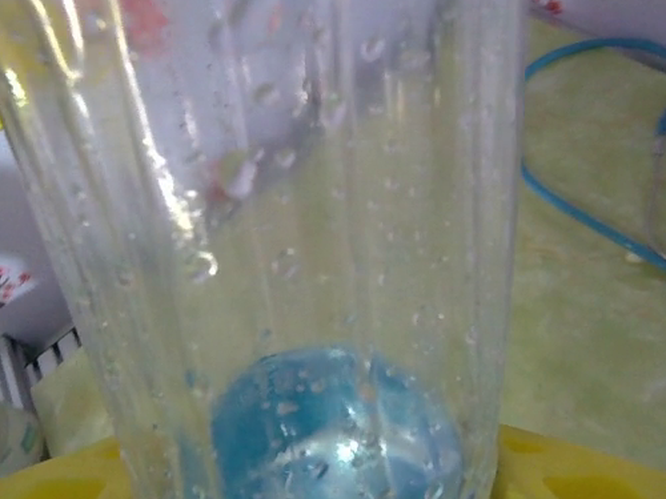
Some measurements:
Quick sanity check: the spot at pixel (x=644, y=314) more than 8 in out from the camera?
Yes.
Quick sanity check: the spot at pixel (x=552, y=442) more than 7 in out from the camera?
No.
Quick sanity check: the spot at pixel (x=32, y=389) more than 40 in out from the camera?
No.
